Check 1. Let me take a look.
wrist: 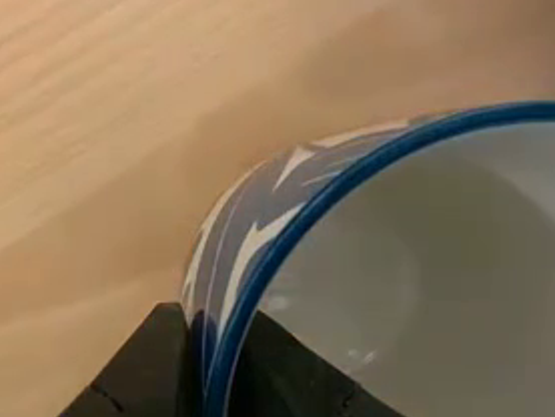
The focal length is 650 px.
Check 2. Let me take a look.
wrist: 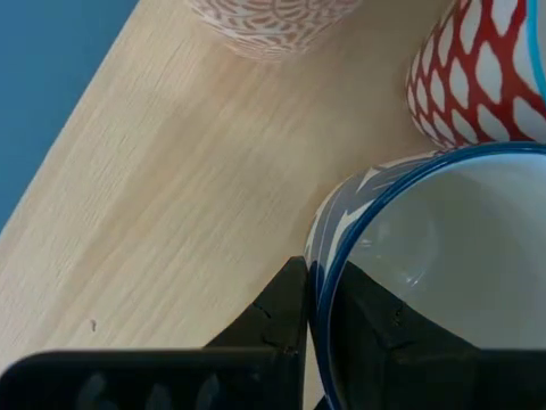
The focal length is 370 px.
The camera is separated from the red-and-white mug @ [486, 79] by 4.1 inches.
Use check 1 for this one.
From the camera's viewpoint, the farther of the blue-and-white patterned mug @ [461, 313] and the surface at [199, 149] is the surface at [199, 149].
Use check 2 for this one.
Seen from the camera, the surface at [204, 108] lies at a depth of 7.6 inches.
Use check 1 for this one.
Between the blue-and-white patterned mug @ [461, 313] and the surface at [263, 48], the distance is 3.9 inches.
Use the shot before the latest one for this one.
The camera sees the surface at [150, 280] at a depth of 8.2 inches.
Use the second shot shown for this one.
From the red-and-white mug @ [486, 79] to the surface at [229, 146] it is 4.9 inches.
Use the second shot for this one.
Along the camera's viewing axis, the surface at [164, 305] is 8.0 inches out.
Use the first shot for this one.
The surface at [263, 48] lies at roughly 8.0 inches from the camera.
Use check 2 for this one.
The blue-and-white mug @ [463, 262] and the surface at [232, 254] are 4.5 inches apart.
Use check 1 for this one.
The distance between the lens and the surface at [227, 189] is 8.2 inches.
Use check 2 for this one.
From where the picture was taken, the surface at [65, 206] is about 7.8 inches away.
